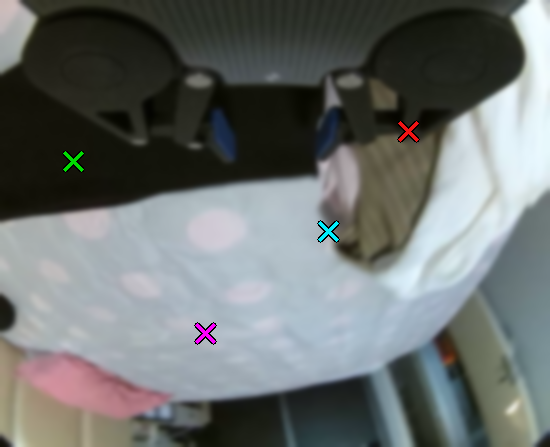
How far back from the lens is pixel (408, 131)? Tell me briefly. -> Estimated at 8.3 cm.
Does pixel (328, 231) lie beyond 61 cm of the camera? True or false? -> False
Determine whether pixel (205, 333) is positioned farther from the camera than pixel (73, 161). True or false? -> True
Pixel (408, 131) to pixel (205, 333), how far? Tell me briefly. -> About 54.0 cm, straight-line.
